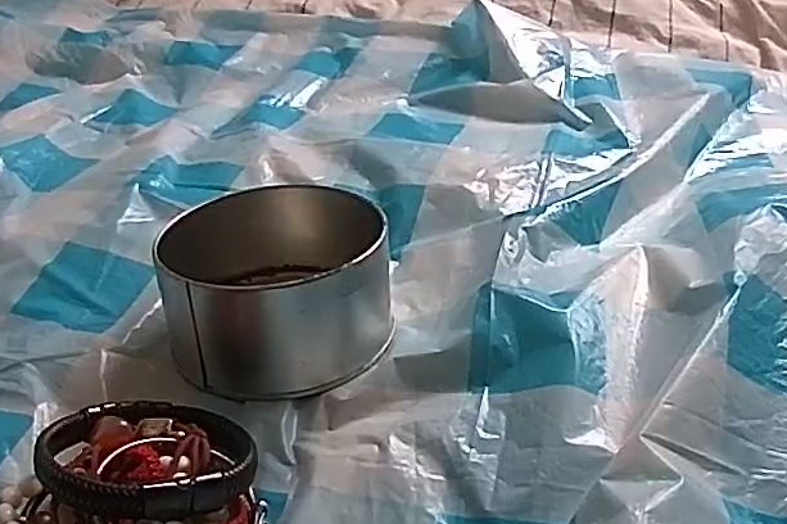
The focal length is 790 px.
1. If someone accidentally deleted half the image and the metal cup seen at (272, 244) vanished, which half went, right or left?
Left.
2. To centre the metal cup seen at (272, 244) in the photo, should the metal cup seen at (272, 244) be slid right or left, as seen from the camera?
Right.
